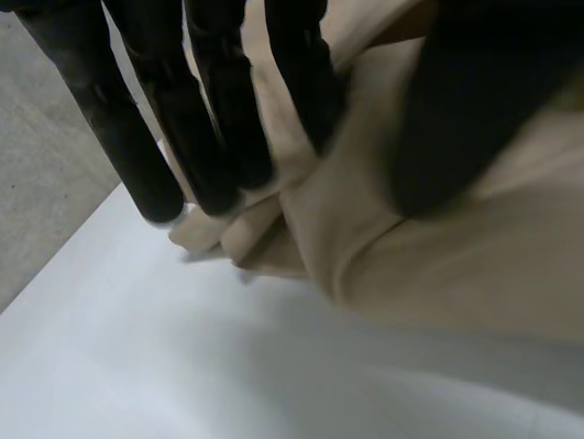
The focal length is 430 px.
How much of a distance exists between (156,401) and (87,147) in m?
0.43

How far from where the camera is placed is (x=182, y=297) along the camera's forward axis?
26.8 centimetres

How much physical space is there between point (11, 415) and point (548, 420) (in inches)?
13.02

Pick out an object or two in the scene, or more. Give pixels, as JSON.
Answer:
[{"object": "garment", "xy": [480, 256]}]

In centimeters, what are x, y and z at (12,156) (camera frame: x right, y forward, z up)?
(-32.7, 49.5, 7.4)

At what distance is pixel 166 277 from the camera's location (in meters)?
0.30

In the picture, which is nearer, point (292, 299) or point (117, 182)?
point (292, 299)

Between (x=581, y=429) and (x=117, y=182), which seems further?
(x=117, y=182)

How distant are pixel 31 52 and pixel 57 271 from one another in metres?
0.26

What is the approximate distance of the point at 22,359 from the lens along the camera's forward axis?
0.35m

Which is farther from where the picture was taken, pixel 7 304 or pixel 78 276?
pixel 7 304

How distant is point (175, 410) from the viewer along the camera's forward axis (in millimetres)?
198

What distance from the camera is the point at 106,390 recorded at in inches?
9.62

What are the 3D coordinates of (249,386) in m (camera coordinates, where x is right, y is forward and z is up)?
(-0.018, 0.183, -0.072)

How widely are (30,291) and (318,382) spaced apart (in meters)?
0.45

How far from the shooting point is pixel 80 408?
247 mm

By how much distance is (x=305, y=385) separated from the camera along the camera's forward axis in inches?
6.61

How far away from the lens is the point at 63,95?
1.738ft
